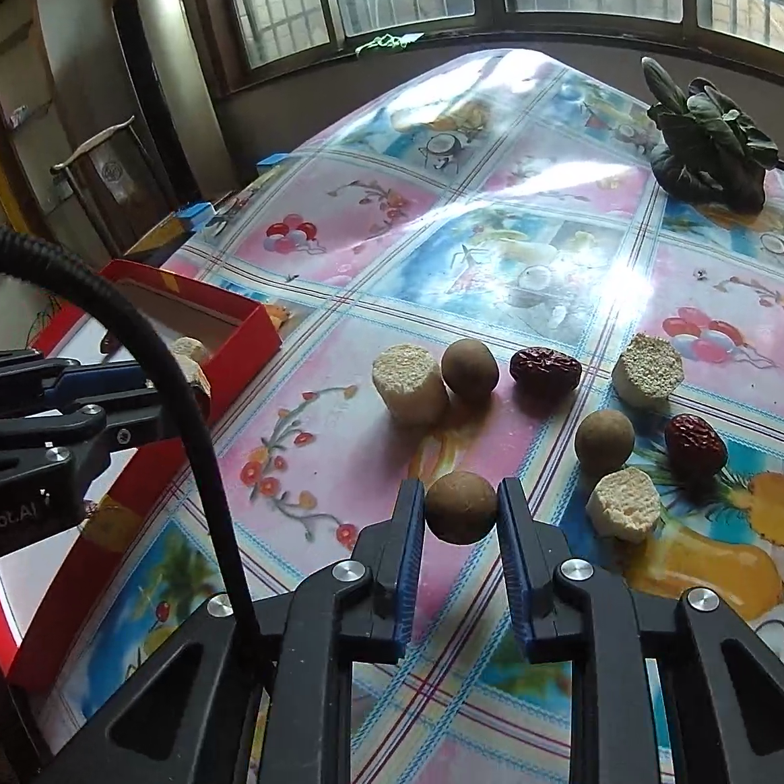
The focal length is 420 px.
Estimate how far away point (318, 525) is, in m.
0.150
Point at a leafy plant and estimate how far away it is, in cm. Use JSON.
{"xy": [716, 155], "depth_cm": 26.2}
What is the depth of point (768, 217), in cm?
26.5
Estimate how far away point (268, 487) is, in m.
0.164
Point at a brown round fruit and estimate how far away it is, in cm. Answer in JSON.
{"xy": [462, 502], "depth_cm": 11.1}
